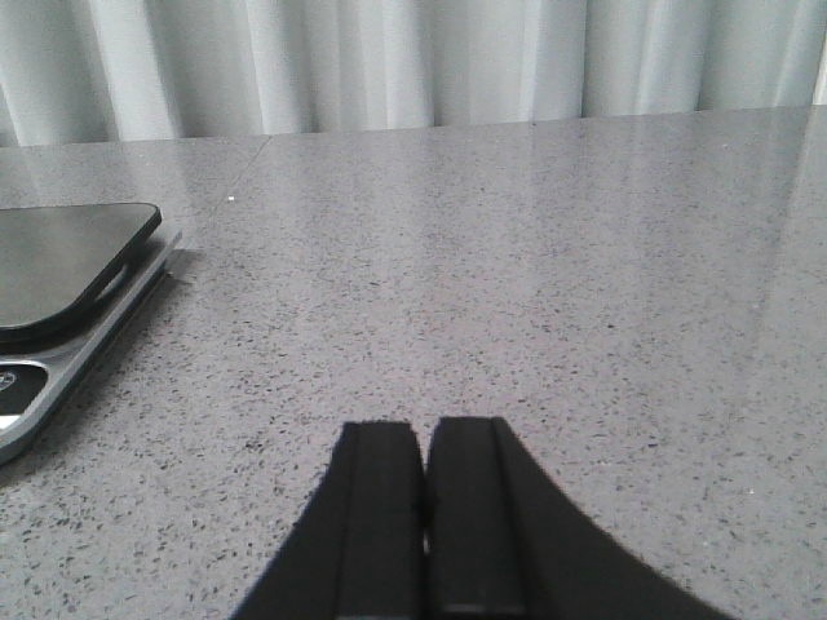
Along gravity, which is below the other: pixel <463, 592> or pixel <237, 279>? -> pixel <237, 279>
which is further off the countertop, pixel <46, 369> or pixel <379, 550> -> pixel <379, 550>
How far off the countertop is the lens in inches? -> 6.2
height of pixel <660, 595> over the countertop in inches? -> 4.0
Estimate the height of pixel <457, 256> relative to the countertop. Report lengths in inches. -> 0.0
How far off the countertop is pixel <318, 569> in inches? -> 3.9
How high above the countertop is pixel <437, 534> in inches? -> 3.8
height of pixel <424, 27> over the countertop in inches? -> 3.7
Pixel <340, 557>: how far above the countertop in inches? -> 3.9
